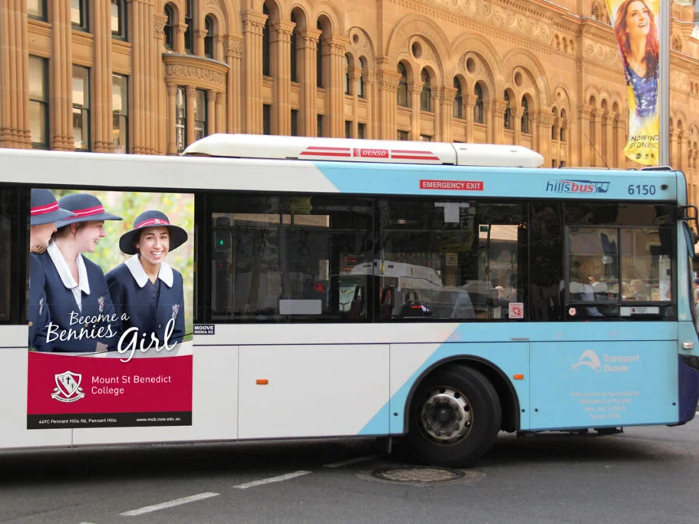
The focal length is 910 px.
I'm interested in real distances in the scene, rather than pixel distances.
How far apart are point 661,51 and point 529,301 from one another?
1016cm

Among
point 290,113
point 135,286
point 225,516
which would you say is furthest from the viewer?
point 290,113

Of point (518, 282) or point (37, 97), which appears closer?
point (518, 282)

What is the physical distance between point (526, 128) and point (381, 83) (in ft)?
36.8

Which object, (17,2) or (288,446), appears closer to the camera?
(288,446)

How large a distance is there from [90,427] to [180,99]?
21.8 m

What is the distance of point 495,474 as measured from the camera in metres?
8.49

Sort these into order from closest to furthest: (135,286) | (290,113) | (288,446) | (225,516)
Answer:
(225,516) → (135,286) → (288,446) → (290,113)

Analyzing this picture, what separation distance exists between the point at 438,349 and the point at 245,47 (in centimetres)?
2363

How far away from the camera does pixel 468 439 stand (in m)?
8.67

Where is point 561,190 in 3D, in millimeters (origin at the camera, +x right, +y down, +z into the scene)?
(2100, -708, 8998)

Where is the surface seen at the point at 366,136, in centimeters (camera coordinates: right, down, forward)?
(66, -492, 3562)

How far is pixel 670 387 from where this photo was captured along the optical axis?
9.03 m

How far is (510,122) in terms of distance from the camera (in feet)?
142

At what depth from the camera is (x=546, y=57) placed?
147 feet

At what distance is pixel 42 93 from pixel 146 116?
318cm

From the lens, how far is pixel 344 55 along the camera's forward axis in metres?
34.4

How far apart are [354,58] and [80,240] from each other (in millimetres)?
28110

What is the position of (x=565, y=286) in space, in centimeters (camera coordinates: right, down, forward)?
(211, 24, 888)

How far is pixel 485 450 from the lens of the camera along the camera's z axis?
343 inches

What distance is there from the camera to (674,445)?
10.3 meters

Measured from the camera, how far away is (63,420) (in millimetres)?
7889

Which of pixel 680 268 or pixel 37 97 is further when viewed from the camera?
pixel 37 97
